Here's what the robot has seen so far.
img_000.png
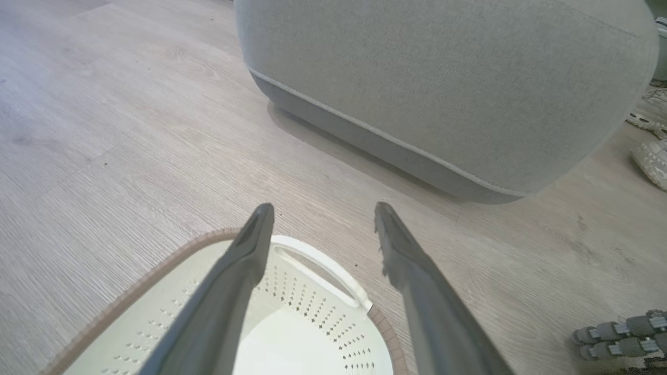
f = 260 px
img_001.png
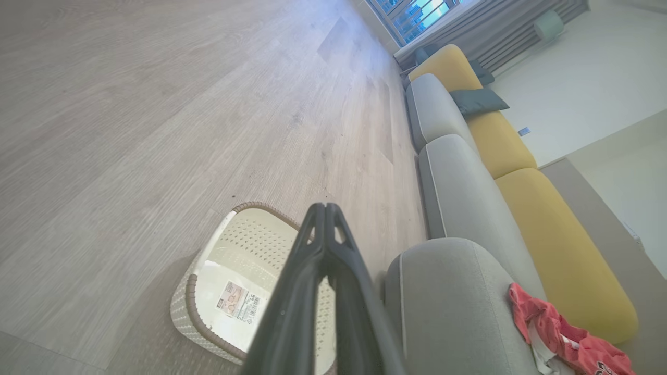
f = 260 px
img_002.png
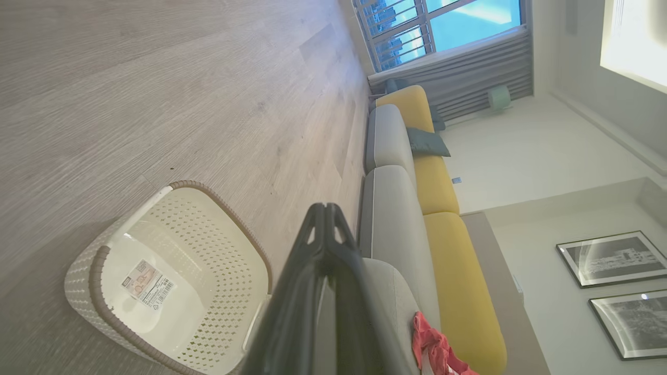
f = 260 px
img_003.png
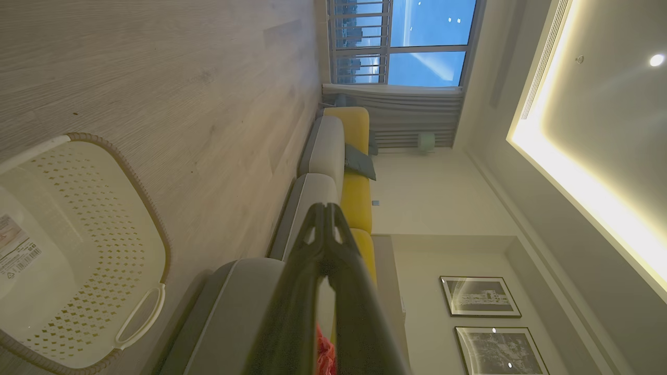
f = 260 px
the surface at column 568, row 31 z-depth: 270.4 centimeters.
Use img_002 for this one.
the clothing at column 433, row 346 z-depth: 65.0 centimeters.
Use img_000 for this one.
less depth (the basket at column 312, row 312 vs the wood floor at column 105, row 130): The basket.
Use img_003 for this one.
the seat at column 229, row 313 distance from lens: 67.7 centimeters.
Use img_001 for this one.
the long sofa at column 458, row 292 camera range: 63.9 centimeters.
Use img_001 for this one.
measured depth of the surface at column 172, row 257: 46.6 centimeters.
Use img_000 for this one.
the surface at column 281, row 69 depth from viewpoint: 44.2 centimeters.
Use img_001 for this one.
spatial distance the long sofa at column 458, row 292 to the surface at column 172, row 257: 66.0 centimeters.
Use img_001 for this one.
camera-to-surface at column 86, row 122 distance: 46.2 centimeters.
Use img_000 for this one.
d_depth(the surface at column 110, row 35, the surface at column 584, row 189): 13.0 centimeters.
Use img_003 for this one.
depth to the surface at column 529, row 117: 319.9 centimeters.
